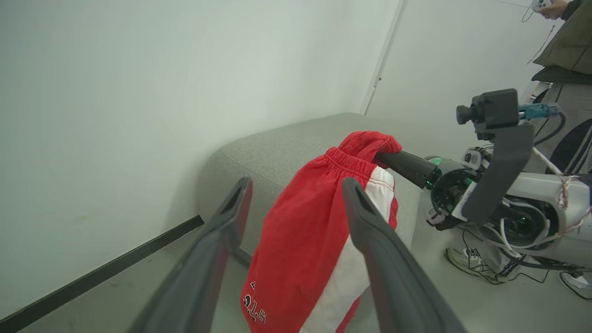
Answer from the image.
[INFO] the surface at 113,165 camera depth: 44.7 cm
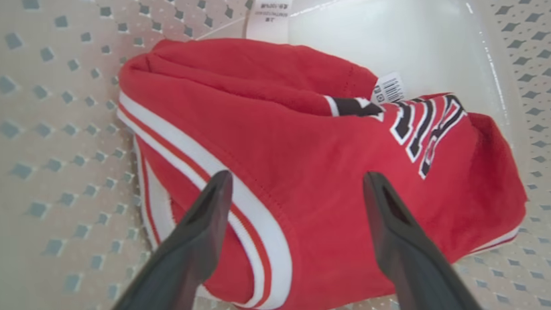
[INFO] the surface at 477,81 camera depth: 22.3 cm
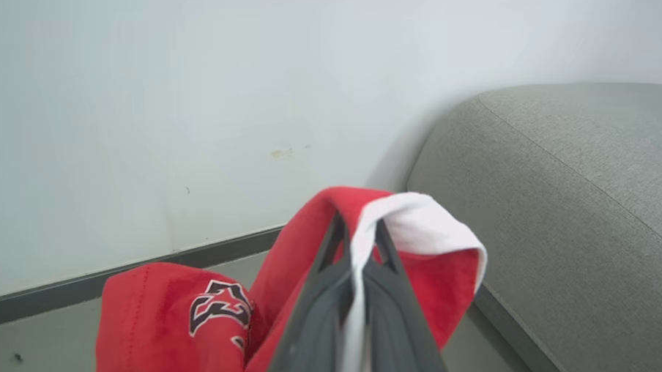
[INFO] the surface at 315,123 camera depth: 51.1 cm
